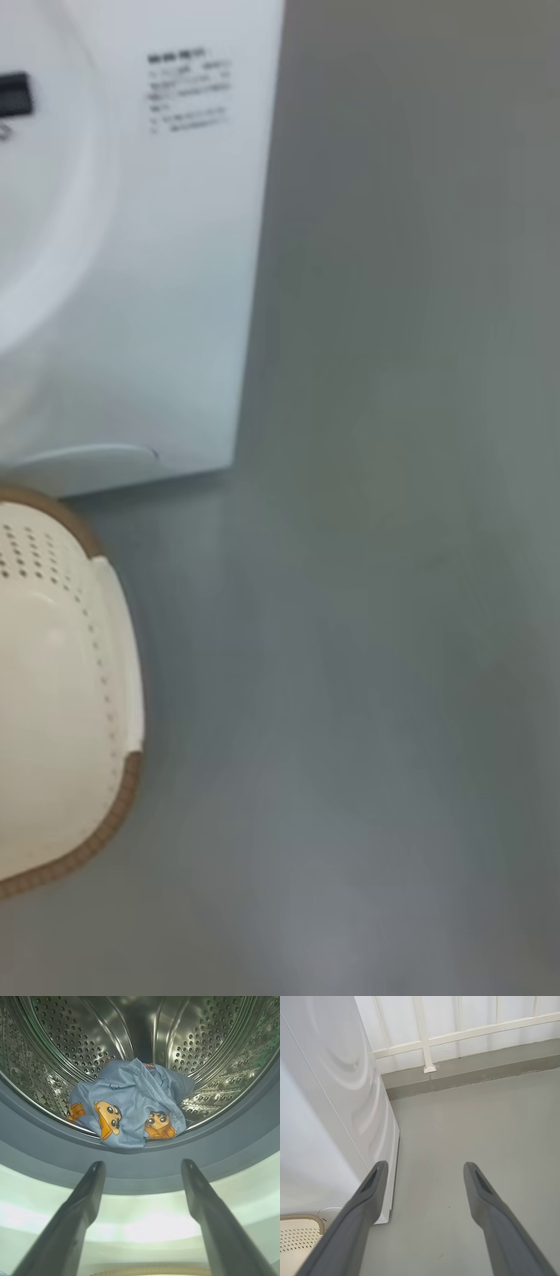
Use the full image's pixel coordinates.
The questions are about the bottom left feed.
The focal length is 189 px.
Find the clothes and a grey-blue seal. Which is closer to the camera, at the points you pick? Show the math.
Clothes: at (129, 1107), depth: about 21.9 cm
Grey-blue seal: at (269, 1112), depth: about 15.7 cm
Compare the depths: 15.7 < 21.9
Closer to the camera: grey-blue seal
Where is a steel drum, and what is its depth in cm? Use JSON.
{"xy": [210, 1043], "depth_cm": 39.6}
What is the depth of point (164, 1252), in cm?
26.3
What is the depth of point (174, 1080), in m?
0.240
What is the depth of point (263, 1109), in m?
0.163
